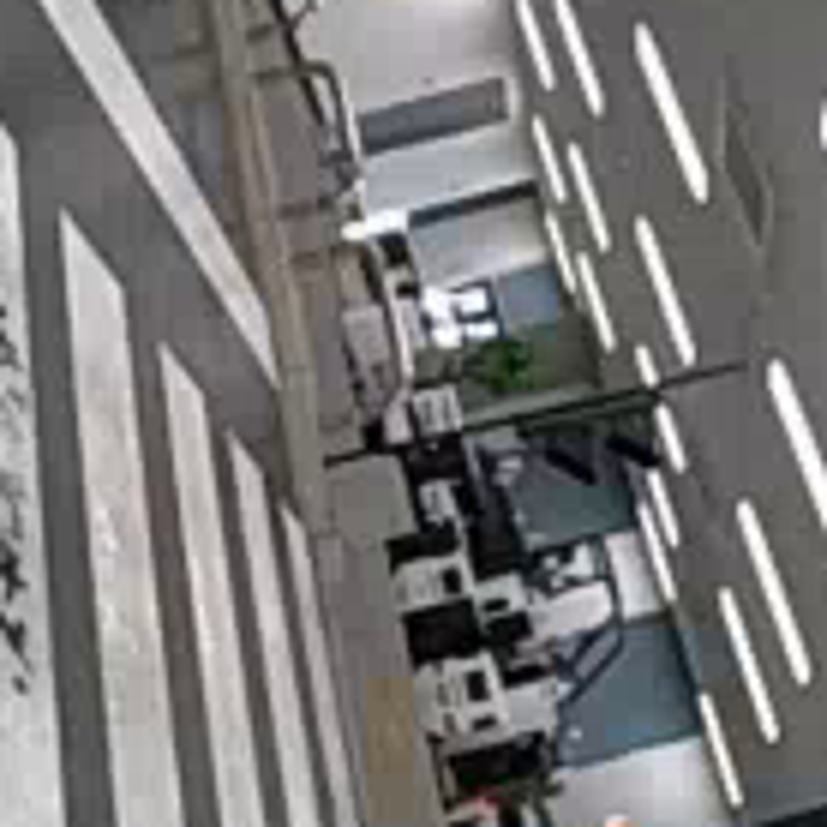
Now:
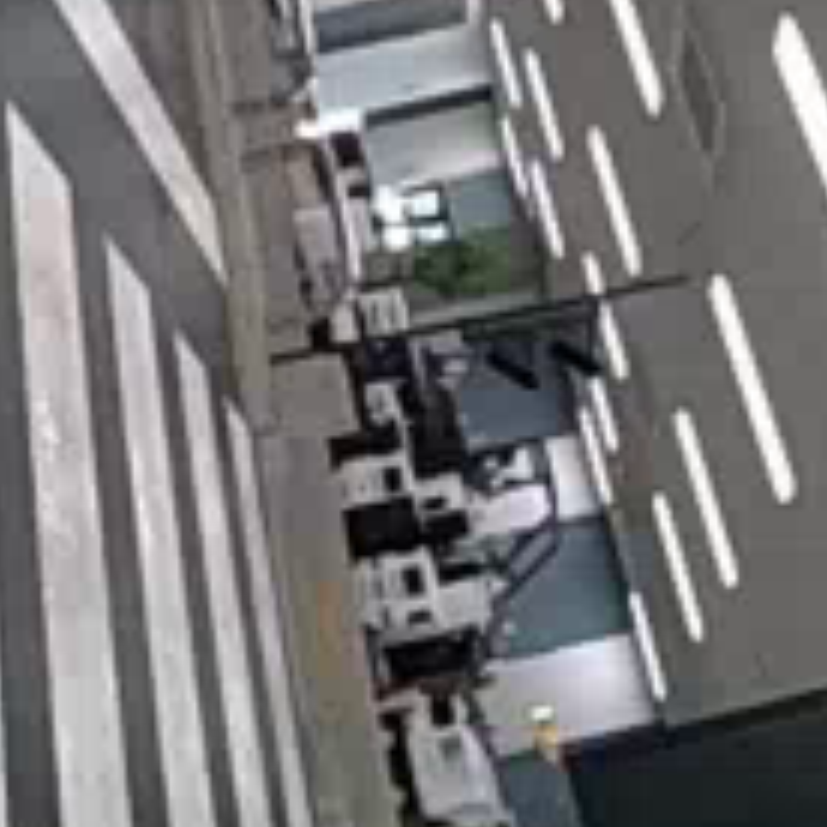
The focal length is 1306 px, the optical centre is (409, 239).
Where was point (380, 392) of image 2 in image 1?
[436, 492]
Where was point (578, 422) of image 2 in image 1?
[638, 517]
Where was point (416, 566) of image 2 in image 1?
[479, 670]
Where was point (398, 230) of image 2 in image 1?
[447, 328]
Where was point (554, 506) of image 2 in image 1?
[616, 605]
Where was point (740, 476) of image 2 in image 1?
[808, 568]
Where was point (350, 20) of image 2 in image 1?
[394, 122]
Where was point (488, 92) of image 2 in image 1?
[533, 188]
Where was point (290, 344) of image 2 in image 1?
[345, 445]
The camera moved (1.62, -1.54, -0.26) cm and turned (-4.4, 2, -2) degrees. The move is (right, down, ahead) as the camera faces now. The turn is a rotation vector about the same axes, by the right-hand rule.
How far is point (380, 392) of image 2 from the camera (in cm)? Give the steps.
Match in image 1: (436, 492)
Lens distortion: small
With the camera's turn undone = (436, 492) rotated by (4.4, -2, 2) degrees = (383, 389)
Parallax in x = 383 − 380 = 3 px, too small to triangulate
Depth ≈ 976.9 cm
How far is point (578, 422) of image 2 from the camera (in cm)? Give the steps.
Match in image 1: (638, 517)
Lens distortion: small
With the camera's turn undone = (638, 517) rotated by (4.4, -2, 2) degrees = (581, 419)
Parallax in x = 581 − 578 = 3 px, too small to triangulate
Depth ≈ 1048.4 cm
